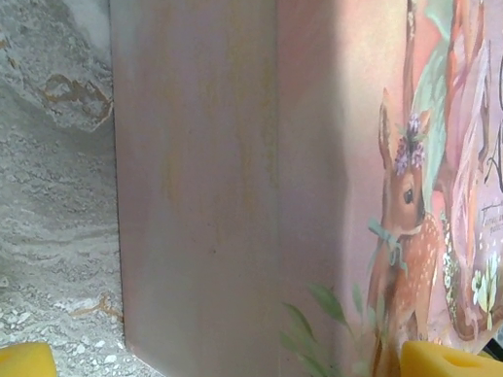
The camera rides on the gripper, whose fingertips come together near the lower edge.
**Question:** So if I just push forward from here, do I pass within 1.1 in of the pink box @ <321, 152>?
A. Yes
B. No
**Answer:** B

